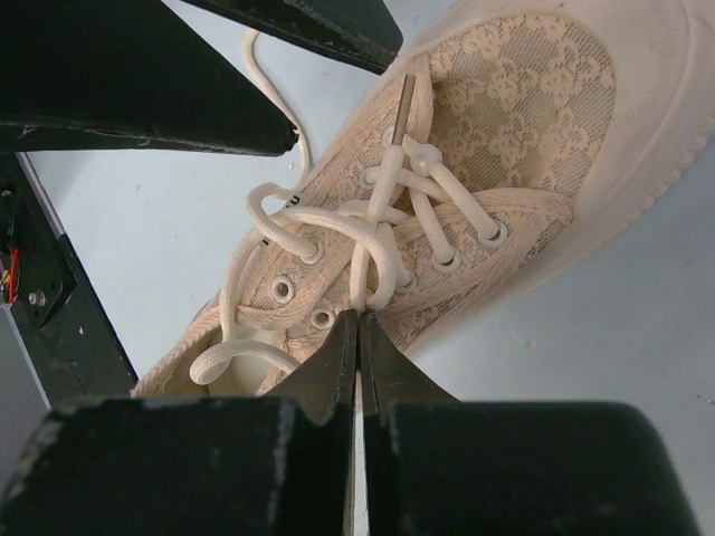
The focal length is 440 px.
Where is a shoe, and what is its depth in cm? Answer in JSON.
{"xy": [560, 112], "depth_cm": 12.6}
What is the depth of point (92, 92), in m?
0.096
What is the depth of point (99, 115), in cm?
9.6
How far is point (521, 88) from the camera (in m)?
0.134
